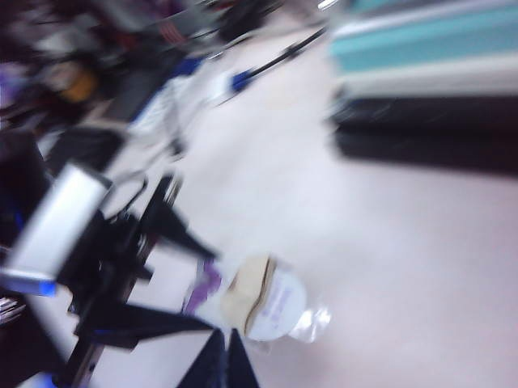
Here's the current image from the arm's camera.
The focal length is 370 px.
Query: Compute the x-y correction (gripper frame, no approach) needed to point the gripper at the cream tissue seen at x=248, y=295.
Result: 0.2 centimetres to the left / 8.3 centimetres down
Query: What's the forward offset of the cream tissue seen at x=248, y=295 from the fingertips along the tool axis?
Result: 9.0 centimetres
